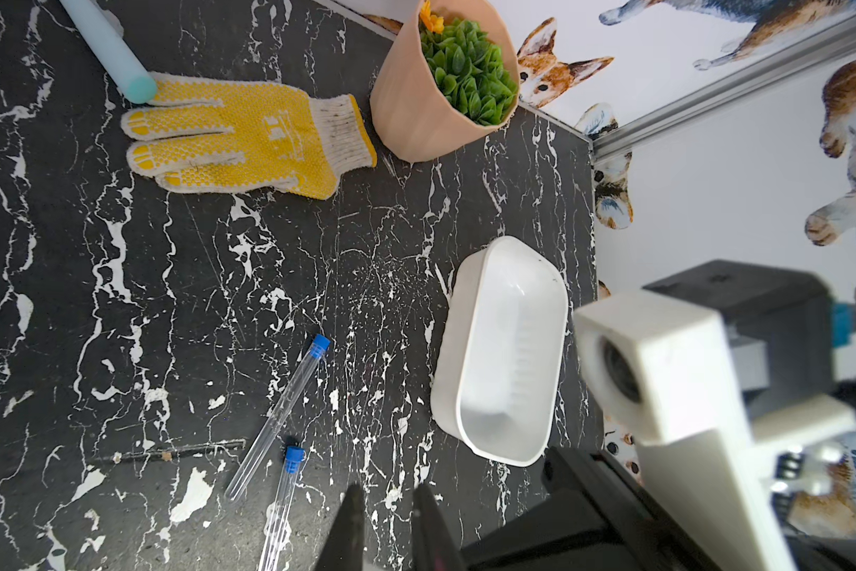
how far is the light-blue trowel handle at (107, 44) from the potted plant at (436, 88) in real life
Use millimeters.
About 263 mm apart.

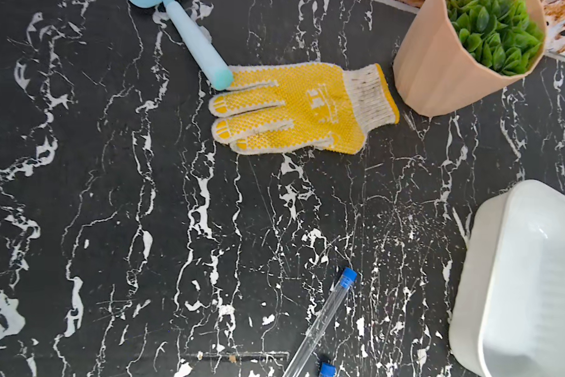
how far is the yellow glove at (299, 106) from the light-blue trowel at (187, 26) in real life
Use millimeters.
About 142 mm apart.

